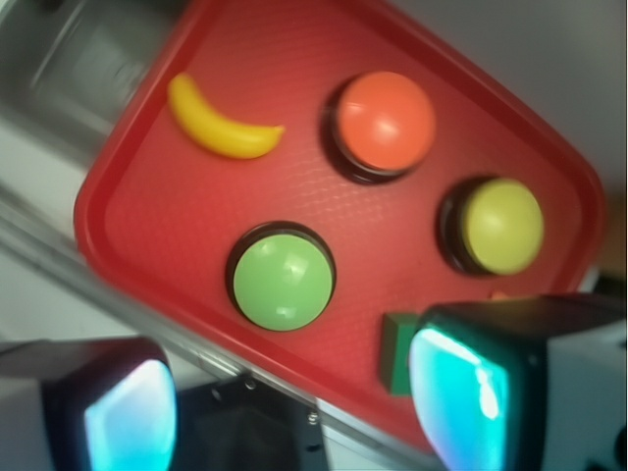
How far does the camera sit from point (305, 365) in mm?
239

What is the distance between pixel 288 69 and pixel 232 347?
0.663 ft

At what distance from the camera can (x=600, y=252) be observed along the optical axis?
26.0 cm

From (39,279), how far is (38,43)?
0.174m

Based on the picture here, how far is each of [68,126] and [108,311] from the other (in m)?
0.137

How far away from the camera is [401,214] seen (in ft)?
0.793

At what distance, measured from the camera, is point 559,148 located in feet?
0.795

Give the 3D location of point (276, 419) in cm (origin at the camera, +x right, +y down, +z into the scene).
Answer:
(-1.6, 12.8, 22.7)

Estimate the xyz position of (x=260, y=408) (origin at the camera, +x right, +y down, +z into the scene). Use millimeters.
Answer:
(-27, 119, 226)

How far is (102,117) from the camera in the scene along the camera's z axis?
22.2cm

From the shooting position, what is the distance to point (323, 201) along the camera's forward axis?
9.25 inches

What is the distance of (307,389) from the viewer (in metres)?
0.233

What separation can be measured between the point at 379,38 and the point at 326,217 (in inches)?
5.46

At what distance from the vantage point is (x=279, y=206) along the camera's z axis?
0.761ft

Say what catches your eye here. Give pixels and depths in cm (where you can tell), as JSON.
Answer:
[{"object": "glossy yellow toy banana", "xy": [221, 122]}, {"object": "yellow button", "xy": [501, 225], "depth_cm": 22.1}]
